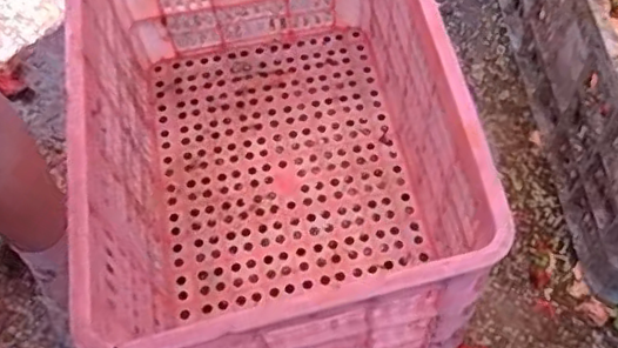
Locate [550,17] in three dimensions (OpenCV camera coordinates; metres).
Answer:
(0.307, -0.199, 0.854)

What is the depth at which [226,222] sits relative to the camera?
2.945 ft

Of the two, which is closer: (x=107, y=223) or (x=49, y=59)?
(x=107, y=223)

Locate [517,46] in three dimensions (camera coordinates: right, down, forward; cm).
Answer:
(30.6, -18.7, 99.3)

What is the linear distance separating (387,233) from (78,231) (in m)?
0.396

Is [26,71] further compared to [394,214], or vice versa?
[26,71]

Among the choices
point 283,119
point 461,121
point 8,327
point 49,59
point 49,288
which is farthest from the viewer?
point 49,59

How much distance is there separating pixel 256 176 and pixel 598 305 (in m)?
0.453

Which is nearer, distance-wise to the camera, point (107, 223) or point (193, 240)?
point (107, 223)

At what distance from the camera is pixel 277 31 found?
101.9 centimetres

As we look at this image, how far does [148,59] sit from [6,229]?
0.361 meters

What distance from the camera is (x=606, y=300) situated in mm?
821

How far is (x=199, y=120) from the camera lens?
38.28 inches

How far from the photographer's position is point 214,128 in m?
0.960

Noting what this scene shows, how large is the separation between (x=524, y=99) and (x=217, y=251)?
0.462 meters

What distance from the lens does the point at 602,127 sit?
73.6cm

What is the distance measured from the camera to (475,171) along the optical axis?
0.614 meters

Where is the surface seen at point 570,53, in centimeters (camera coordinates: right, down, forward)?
(31.0, -14.2, 79.7)

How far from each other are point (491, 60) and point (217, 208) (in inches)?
17.33

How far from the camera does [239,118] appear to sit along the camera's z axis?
0.966 m

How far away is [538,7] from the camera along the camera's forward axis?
0.890 metres

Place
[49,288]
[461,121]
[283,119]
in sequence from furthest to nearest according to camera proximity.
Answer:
[283,119]
[49,288]
[461,121]

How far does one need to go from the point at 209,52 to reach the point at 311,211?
0.949 ft
